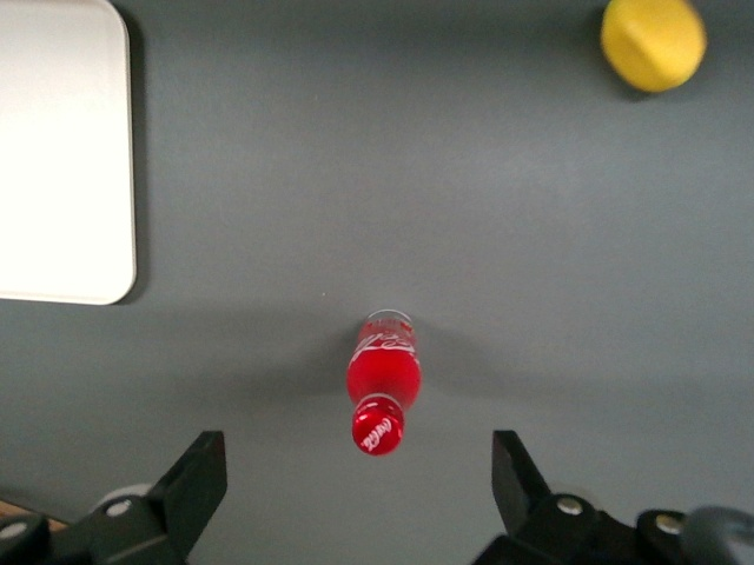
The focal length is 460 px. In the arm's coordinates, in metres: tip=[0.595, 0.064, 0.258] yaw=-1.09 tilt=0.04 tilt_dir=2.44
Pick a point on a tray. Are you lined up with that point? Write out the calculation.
Tray: at (66, 148)
Where the gripper would land: (382, 300)
Offset right in the picture ≈ -0.280 m
Offset up in the picture ≈ 0.143 m
Picture right, in the arm's axes = (cos(yaw), sin(yaw)) = (cos(-1.09), sin(-1.09)) = (0.462, -0.887)
Picture up, in the arm's axes = (-sin(yaw), cos(yaw)) = (0.887, 0.462)
Move = offset right × picture right + offset up × picture up = -0.280 × (0.462, -0.887) + 0.143 × (0.887, 0.462) = (-0.003, 0.314) m
Goal = tip + move = (0.595, 0.064) + (-0.003, 0.314) = (0.592, 0.378) m
Length of the move = √((-0.003)² + 0.314²) = 0.314 m
Lined up (within 0.02 m)? 0.314 ≥ 0.02, so no
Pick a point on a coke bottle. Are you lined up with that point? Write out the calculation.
Coke bottle: at (383, 394)
Where the gripper would land: (382, 300)
Offset right in the picture ≈ 0.006 m
Offset up in the picture ≈ -0.026 m
Picture right, in the arm's axes = (cos(yaw), sin(yaw)) = (cos(-1.09), sin(-1.09)) = (0.462, -0.887)
Picture up, in the arm's axes = (-sin(yaw), cos(yaw)) = (0.887, 0.462)
Move = offset right × picture right + offset up × picture up = 0.006 × (0.462, -0.887) + (-0.026) × (0.887, 0.462) = (-0.020, -0.017) m
Goal = tip + move = (0.595, 0.064) + (-0.020, -0.017) = (0.575, 0.047) m
Length of the move = √((-0.020)² + (-0.017)²) = 0.026 m
Lined up (within 0.02 m)? 0.026 ≥ 0.02, so no
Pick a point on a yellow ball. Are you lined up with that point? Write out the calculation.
Yellow ball: at (653, 41)
Where the gripper would land: (382, 300)
Offset right in the picture ≈ 0.205 m
Offset up in the picture ≈ 0.201 m
Picture right, in the arm's axes = (cos(yaw), sin(yaw)) = (cos(-1.09), sin(-1.09)) = (0.462, -0.887)
Picture up, in the arm's axes = (-sin(yaw), cos(yaw)) = (0.887, 0.462)
Move = offset right × picture right + offset up × picture up = 0.205 × (0.462, -0.887) + 0.201 × (0.887, 0.462) = (0.273, -0.089) m
Goal = tip + move = (0.595, 0.064) + (0.273, -0.089) = (0.868, -0.025) m
Length of the move = √(0.273² + (-0.089)²) = 0.287 m
Lined up (within 0.02 m)? 0.287 ≥ 0.02, so no
